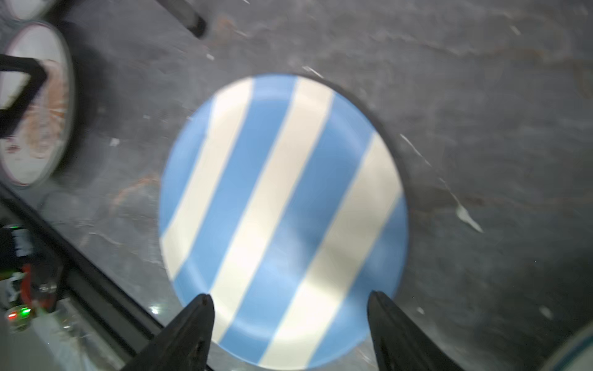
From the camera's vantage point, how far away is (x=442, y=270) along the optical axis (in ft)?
0.406

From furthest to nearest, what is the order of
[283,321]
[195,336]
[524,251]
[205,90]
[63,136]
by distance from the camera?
[63,136]
[205,90]
[283,321]
[524,251]
[195,336]

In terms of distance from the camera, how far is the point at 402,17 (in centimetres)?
13.5

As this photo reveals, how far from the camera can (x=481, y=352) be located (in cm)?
11.6

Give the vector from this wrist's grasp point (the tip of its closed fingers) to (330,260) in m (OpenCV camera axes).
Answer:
(0.030, 0.001, 0.054)

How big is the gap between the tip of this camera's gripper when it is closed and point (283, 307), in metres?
0.074

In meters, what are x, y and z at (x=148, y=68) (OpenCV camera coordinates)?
(-0.150, -0.115, 0.219)

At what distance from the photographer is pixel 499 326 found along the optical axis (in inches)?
4.48

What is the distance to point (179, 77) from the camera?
0.668 ft

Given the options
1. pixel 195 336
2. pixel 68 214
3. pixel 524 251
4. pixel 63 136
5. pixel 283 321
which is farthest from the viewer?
pixel 68 214

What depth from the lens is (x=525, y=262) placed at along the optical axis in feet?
0.363

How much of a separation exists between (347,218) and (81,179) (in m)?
0.323

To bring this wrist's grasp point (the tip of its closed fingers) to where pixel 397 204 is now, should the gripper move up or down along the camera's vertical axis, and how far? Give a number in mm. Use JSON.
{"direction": "up", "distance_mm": 39}

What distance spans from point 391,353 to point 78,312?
347mm

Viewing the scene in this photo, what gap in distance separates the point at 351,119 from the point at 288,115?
0.046 metres

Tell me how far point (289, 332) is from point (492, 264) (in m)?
0.135

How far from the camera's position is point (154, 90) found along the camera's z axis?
0.705 ft

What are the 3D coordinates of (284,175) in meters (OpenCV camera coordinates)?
(-0.004, -0.006, 0.161)

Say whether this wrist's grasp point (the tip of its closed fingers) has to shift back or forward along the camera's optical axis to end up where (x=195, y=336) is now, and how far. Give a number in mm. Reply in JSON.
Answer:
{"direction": "back", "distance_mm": 18}

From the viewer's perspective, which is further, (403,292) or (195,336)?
(403,292)

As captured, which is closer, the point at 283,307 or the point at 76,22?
the point at 283,307

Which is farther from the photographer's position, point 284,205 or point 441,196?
point 284,205

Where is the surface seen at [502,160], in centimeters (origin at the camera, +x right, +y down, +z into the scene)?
(11.9, -1.3, 11.5)

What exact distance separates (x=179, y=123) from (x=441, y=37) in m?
0.218

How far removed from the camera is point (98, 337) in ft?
0.752

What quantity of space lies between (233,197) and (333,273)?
97mm

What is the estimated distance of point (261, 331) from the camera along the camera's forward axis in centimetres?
16.2
